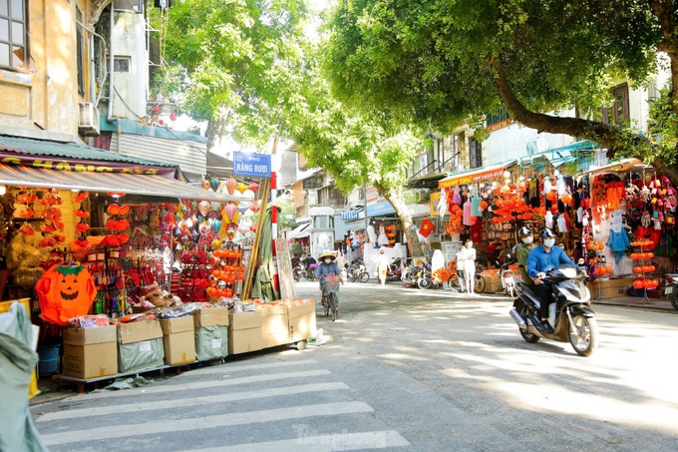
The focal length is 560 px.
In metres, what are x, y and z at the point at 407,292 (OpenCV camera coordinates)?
(2.61, 2.55, 21.34)

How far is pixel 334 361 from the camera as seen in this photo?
27.5ft

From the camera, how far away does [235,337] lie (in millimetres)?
8859

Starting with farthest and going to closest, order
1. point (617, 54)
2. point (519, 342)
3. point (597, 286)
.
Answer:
point (597, 286)
point (617, 54)
point (519, 342)

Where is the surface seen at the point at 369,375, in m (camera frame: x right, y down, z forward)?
(0.39, 1.93, 7.20)

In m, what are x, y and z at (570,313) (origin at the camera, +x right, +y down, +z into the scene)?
(3.33, 1.26, 8.02)

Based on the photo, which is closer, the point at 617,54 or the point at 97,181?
the point at 97,181

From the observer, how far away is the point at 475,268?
20500 mm

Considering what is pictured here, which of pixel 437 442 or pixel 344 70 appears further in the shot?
pixel 344 70

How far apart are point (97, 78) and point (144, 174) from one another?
620 centimetres

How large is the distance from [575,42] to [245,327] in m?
8.56

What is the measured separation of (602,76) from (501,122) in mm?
10845

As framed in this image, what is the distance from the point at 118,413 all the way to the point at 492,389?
408cm

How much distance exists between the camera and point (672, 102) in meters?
10.0

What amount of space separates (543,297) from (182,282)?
863 centimetres

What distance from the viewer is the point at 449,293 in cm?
2016

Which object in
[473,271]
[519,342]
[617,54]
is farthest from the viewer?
[473,271]

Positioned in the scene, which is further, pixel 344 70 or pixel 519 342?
pixel 344 70

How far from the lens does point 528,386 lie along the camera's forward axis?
6227mm

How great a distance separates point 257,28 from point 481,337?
15.6 m

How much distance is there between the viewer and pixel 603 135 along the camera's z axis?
11102 mm

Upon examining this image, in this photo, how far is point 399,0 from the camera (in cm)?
1156

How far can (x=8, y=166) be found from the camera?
7164 mm
